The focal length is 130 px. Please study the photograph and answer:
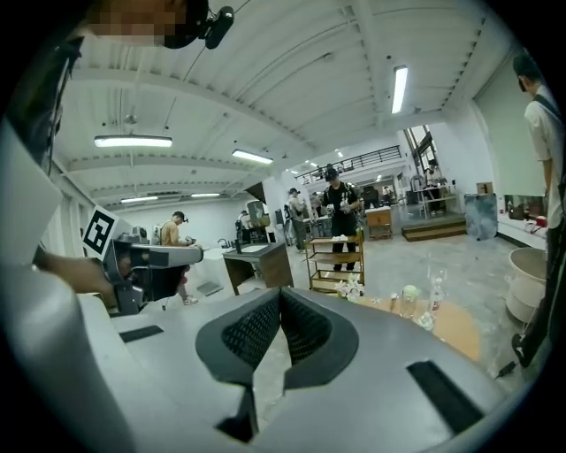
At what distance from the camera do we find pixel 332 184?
1.686 meters

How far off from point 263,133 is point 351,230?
251.4 centimetres

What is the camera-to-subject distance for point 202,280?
270.0cm

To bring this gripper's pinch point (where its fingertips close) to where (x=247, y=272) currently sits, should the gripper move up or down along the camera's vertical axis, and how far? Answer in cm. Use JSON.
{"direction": "down", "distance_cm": 71.5}

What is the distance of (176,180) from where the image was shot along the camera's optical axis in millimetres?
3438

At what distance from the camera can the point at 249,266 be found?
6.707 ft

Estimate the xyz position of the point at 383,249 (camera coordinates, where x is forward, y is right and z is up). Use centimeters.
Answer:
(228.9, 202.4, -51.9)

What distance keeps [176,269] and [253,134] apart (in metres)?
2.975

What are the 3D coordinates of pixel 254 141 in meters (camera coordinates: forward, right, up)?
(2.687, -0.643, 1.850)

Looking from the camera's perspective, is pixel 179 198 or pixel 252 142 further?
pixel 179 198

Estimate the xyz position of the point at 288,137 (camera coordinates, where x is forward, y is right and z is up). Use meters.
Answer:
(2.512, 0.123, 1.798)

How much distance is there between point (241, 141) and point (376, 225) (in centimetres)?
362.7

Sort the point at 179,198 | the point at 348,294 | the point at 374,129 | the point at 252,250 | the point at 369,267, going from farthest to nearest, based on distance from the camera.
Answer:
the point at 179,198, the point at 374,129, the point at 369,267, the point at 252,250, the point at 348,294

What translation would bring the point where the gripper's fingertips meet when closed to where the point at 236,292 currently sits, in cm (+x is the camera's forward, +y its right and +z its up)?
(169.1, -68.2, -97.7)

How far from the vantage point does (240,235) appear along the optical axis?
4913mm

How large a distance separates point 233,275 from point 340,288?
1.586m

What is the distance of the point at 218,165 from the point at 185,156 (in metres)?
0.909

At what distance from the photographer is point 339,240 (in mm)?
1446

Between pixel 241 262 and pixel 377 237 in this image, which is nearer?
pixel 241 262

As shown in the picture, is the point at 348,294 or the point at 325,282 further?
the point at 325,282

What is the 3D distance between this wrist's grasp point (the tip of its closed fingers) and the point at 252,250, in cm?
153.7

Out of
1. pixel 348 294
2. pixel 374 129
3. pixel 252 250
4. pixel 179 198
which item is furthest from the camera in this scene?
pixel 179 198

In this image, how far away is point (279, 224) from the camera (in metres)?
4.779

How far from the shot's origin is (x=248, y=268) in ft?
6.648

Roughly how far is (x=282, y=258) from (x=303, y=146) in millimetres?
3017

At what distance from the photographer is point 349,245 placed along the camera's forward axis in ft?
5.861

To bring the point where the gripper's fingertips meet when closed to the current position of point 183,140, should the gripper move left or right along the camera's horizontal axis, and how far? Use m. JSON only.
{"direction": "left", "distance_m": 1.872}
